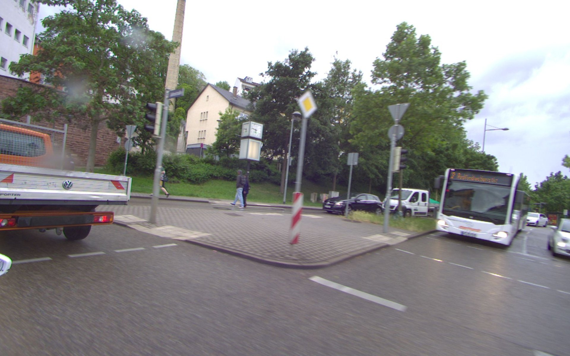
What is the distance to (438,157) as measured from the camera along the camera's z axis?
30.7m

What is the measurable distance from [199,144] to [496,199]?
131ft

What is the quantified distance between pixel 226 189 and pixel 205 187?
1.83 metres

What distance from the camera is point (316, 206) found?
76.0ft

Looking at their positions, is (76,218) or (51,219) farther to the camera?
(51,219)

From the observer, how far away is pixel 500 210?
1187cm

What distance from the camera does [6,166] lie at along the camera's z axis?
15.1 feet

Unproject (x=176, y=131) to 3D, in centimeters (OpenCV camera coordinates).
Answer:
(-869, -412, 2320)

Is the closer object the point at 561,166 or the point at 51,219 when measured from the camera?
the point at 51,219

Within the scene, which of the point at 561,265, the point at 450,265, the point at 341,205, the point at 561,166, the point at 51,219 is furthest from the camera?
the point at 561,166

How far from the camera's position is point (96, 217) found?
4788 mm

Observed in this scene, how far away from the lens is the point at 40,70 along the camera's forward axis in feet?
46.7

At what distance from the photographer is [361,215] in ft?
47.7

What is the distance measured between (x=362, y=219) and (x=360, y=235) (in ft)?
14.7

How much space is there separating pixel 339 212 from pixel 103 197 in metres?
14.2

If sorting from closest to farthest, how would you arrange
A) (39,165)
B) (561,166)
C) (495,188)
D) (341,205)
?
(39,165) < (495,188) < (341,205) < (561,166)

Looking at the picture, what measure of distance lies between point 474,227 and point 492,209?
142cm

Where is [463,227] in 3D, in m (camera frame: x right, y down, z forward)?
(7.12, 1.61, 11.76)

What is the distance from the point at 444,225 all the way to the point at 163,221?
10.9 metres

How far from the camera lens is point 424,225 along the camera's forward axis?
1454cm

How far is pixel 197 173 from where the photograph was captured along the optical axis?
24.0 metres

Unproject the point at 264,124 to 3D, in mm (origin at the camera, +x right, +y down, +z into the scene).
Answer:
(-1829, -4957, 24414)

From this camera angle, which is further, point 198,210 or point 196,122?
point 196,122
